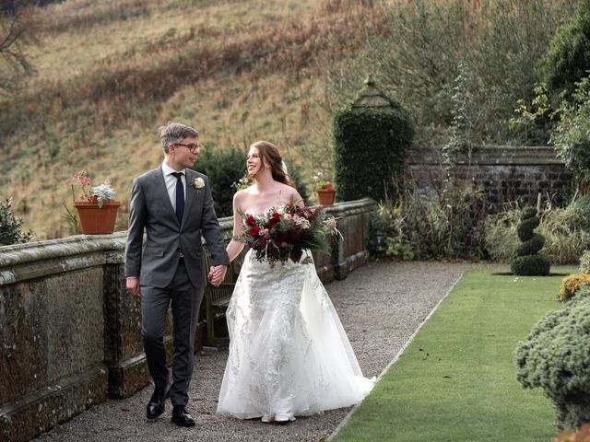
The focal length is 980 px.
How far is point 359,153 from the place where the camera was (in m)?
19.9

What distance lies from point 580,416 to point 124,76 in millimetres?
43655

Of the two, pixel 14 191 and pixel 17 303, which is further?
pixel 14 191

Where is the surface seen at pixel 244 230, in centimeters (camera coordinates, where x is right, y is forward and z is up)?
(-35, 688, -7)

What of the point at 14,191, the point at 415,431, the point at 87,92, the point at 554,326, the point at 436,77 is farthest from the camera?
the point at 87,92

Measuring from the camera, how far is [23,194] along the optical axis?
37312mm

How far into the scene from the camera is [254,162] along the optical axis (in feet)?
23.0

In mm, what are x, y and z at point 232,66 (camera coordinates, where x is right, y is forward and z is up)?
(-2910, 45688, 7222)

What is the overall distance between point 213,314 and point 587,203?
1076 cm

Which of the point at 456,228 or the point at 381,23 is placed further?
the point at 381,23

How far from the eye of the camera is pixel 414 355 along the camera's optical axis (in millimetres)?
8945

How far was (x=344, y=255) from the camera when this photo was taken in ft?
55.0

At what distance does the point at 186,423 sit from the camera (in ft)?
20.8

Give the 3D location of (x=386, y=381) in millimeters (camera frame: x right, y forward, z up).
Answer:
(728, 7754, -1277)

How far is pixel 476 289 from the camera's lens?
14172 millimetres

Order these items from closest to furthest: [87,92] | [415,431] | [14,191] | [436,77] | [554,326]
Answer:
[554,326] → [415,431] → [436,77] → [14,191] → [87,92]

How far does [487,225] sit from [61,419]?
13.6 m

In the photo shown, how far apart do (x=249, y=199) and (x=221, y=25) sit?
4610 centimetres

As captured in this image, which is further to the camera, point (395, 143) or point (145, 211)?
point (395, 143)

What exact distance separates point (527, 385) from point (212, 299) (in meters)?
5.20

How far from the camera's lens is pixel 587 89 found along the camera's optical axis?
20.7 metres

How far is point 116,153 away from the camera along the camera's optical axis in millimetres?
40688

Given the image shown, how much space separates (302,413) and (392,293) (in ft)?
24.7
